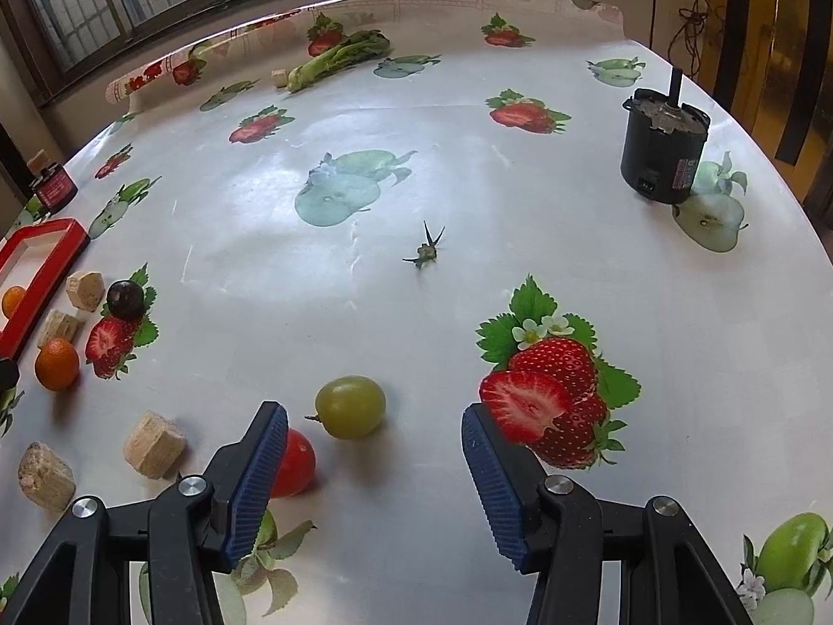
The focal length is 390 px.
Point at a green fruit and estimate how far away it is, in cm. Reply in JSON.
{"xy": [349, 404], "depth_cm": 14.4}
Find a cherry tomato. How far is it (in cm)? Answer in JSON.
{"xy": [297, 469], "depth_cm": 13.4}
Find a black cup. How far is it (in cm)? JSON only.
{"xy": [657, 162], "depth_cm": 18.3}
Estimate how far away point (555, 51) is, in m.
0.384
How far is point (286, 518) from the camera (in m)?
0.140
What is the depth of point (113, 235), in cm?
30.4
